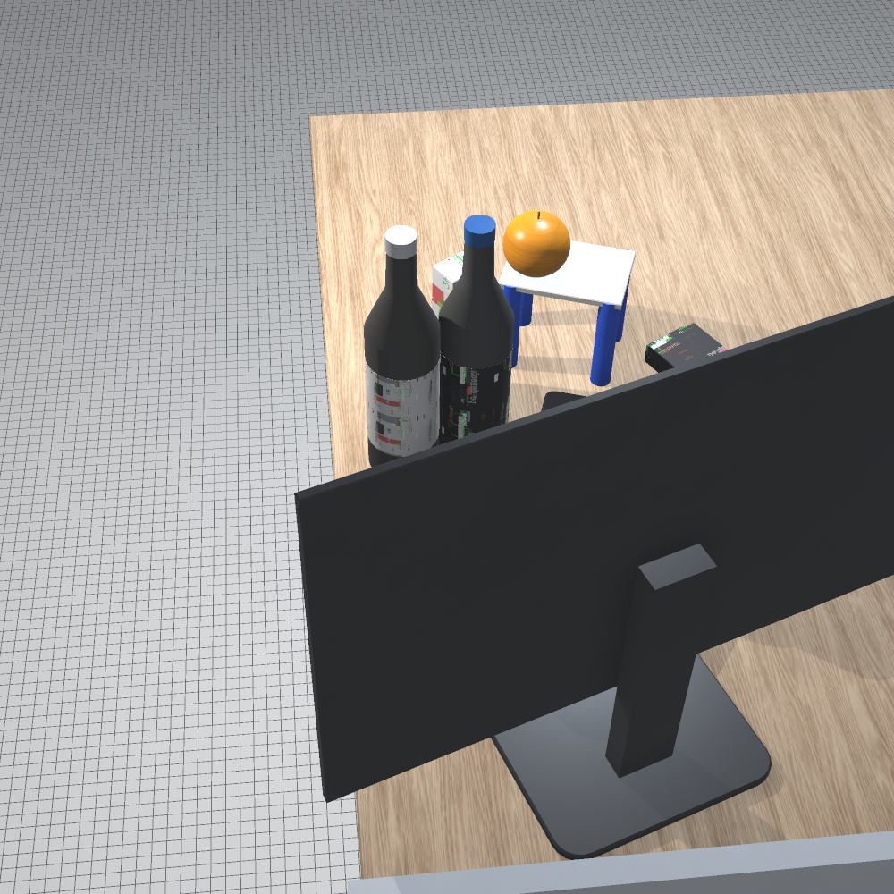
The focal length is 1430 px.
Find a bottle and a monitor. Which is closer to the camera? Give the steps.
Bottle: pixel (475, 341), depth ≈ 140.5 cm
Monitor: pixel (601, 577), depth ≈ 108.2 cm
Compare the depths: 108.2 < 140.5
Closer to the camera: monitor
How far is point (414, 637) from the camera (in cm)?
102.6
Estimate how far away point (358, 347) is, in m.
1.673
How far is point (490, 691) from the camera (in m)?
1.124
